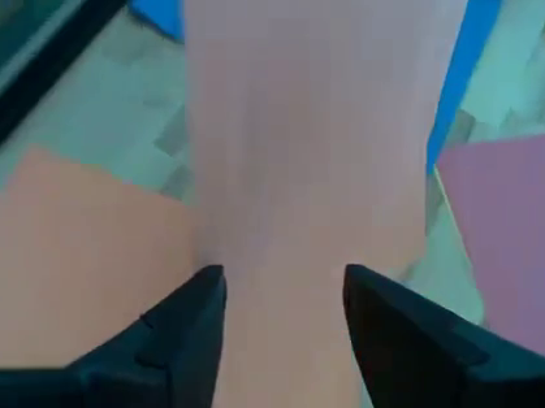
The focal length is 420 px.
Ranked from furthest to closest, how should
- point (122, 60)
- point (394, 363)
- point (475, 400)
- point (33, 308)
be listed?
point (122, 60) > point (33, 308) > point (394, 363) > point (475, 400)

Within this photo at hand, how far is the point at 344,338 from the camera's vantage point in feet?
1.081

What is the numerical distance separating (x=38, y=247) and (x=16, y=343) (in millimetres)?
71

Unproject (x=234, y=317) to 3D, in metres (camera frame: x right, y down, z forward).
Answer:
(-0.029, 0.087, 0.319)

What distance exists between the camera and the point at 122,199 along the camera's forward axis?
1.097ft

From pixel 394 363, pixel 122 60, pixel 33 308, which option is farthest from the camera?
pixel 122 60

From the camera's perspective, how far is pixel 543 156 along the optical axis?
0.421m

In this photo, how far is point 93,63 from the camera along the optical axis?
1.212ft

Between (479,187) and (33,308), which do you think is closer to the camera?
(33,308)

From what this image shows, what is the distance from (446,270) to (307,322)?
0.432 ft

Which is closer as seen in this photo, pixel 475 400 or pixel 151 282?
pixel 475 400

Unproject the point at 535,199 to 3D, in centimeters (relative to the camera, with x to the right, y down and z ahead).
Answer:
(24.5, -0.4, 40.4)

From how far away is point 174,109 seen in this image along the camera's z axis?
368 mm

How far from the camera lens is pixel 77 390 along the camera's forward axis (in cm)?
3.3

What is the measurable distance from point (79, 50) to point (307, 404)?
1.141ft

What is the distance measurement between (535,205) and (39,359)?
0.438 meters

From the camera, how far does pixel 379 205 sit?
14.41 inches

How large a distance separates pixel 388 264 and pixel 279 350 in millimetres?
117

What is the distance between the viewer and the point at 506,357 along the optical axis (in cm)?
6.2

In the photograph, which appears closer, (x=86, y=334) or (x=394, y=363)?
(x=394, y=363)

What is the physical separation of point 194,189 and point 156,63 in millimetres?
127

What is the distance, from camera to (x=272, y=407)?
30.3 centimetres

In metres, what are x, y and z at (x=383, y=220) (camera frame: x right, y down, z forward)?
(0.094, 0.014, 0.365)
